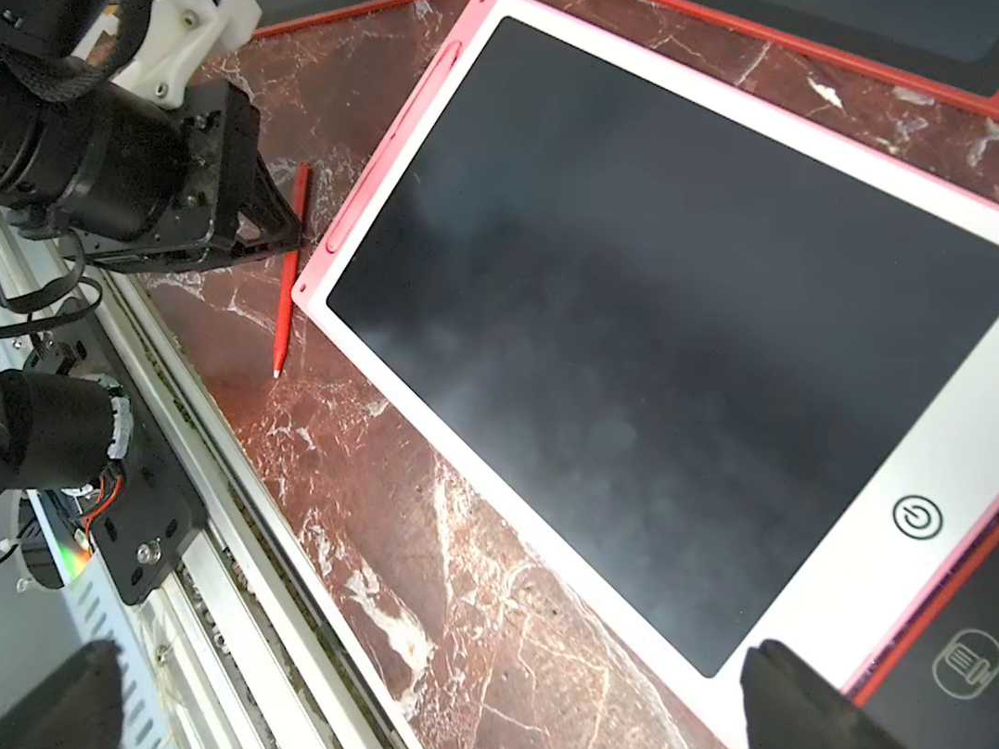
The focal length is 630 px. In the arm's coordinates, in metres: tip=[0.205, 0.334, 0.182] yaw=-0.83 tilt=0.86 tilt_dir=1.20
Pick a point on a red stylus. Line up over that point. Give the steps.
Red stylus: pixel (303, 175)
Where the gripper would land: (630, 575)
Gap right in the image ≈ -0.169 m
Gap up in the image ≈ 0.195 m
Image right, in the arm's axes = (cos(yaw), sin(yaw)) = (cos(-0.83), sin(-0.83)) = (0.675, -0.738)
Image up, in the arm's axes = (-sin(yaw), cos(yaw)) = (0.738, 0.675)
Move = gap right × image right + gap up × image up = -0.169 × (0.675, -0.738) + 0.195 × (0.738, 0.675) = (0.030, 0.256) m
New position = tip + move = (0.205, 0.334) + (0.030, 0.256) = (0.235, 0.590) m
Length of the move = √(0.030² + 0.256²) = 0.258 m
Lined up before the move (within 0.02 m)? 0.258 ≥ 0.02, so no
